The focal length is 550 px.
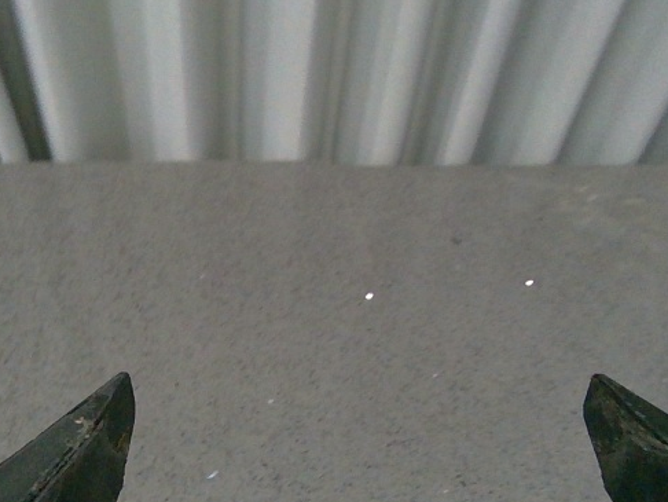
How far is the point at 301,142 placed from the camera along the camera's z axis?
665 mm

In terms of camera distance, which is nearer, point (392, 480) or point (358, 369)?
point (392, 480)

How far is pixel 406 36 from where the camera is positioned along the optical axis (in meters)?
0.598

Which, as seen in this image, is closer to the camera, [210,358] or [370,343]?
[210,358]

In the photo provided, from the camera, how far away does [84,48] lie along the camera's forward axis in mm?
564

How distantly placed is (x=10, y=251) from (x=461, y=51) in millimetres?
521

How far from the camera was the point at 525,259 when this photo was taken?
1.871ft

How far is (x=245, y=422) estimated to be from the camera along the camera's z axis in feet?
1.247

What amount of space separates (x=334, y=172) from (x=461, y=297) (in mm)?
233

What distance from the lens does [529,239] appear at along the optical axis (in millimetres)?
598

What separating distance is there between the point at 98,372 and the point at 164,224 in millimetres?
186

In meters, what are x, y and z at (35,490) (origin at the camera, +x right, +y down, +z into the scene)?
(-0.038, 0.030, 0.066)

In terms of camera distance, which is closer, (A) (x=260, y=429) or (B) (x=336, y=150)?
(A) (x=260, y=429)

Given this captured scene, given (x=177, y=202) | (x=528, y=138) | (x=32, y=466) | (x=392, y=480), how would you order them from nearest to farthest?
(x=32, y=466), (x=392, y=480), (x=177, y=202), (x=528, y=138)

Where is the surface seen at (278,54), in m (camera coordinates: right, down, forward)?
(-0.061, -0.214, 0.599)

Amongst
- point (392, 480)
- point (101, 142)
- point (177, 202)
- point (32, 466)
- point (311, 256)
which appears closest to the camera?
point (32, 466)

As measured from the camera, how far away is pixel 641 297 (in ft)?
1.793

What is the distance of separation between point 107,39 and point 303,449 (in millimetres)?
476

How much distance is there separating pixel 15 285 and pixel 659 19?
728 millimetres

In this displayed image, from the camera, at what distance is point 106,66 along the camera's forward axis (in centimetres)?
59.5

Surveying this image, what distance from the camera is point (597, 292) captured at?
0.544 meters

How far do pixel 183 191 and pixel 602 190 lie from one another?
51.0 cm

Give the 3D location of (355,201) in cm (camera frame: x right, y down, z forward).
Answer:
(2.3, -5.5, 61.7)
